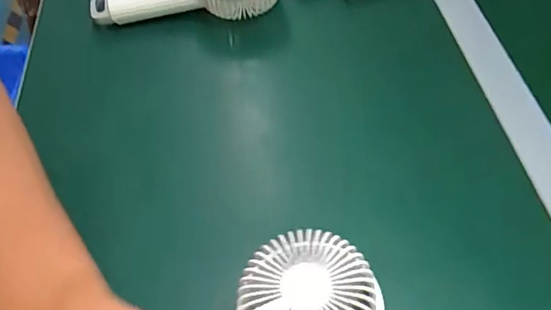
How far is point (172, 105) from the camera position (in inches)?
22.18

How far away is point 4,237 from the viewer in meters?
0.28

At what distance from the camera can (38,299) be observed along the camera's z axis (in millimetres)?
267

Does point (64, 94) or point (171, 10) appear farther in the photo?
point (64, 94)

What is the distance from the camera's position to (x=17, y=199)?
0.29 metres

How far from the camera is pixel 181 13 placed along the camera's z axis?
19.27 inches

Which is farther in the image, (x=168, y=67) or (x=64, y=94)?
(x=64, y=94)

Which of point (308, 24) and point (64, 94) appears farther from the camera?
point (64, 94)

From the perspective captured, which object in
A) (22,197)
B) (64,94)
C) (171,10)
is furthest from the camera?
(64,94)

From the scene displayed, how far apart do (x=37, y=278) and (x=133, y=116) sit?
335mm

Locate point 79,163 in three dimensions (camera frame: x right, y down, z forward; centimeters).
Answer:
(-23.8, 1.0, 65.7)

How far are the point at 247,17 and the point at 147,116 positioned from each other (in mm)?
171

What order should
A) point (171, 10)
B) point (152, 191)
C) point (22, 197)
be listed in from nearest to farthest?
point (22, 197) < point (171, 10) < point (152, 191)

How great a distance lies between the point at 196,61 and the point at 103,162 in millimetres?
223

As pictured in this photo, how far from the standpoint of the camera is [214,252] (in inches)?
29.69

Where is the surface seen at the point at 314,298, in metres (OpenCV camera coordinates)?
(0.023, 0.080, 0.289)

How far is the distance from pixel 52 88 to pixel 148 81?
0.12 metres

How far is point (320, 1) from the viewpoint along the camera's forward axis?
1.687 feet

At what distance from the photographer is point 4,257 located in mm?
271

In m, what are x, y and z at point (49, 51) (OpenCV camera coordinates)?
(-0.226, -0.105, 0.542)

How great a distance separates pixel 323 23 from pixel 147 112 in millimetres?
215

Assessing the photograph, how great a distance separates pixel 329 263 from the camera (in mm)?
297
